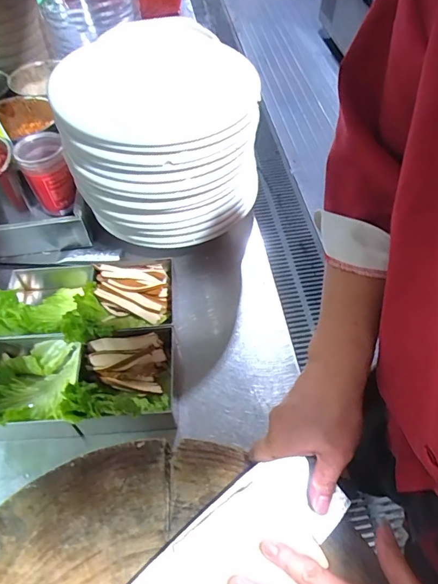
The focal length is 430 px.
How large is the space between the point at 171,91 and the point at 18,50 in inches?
16.06

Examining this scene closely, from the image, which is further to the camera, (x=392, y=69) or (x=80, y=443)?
(x=80, y=443)

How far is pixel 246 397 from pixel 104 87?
0.93 m

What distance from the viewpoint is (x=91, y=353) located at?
58.7 centimetres

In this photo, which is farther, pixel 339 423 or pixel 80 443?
pixel 80 443

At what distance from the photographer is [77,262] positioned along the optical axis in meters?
0.73

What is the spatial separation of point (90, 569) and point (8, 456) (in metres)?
0.22

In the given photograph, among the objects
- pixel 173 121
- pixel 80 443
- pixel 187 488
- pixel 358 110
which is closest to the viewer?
pixel 358 110

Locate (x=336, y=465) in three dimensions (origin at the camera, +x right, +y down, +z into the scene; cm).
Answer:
(10.6, 15.7, 39.6)

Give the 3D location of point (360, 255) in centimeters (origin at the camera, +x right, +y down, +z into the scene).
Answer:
(12.8, -3.3, 39.3)

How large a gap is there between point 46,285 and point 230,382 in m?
0.34

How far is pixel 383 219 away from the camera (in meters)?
0.38

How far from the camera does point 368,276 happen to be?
0.39m

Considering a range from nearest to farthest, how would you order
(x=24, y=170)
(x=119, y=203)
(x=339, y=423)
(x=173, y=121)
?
(x=339, y=423), (x=119, y=203), (x=24, y=170), (x=173, y=121)

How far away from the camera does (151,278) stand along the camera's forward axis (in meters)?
0.66

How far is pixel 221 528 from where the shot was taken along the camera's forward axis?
39.7 centimetres

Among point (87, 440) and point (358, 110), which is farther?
point (87, 440)

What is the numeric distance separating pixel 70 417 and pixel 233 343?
0.802 feet

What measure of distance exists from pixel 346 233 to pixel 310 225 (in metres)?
1.72

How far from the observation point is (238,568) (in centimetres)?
38.3

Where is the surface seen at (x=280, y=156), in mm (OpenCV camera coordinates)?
(319, -702, 2231)

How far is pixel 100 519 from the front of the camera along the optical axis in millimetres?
419

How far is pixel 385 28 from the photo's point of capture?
0.31m
